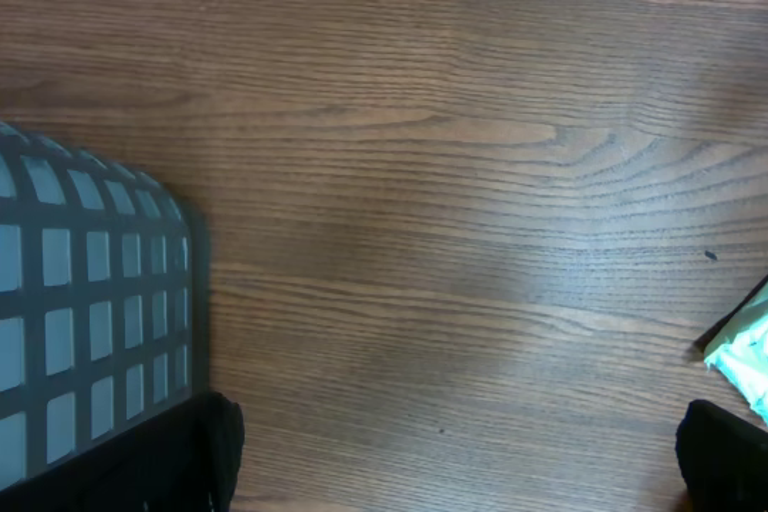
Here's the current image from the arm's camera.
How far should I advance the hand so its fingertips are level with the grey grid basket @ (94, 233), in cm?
around 12.4 cm
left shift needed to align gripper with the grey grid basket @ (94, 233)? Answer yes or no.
yes
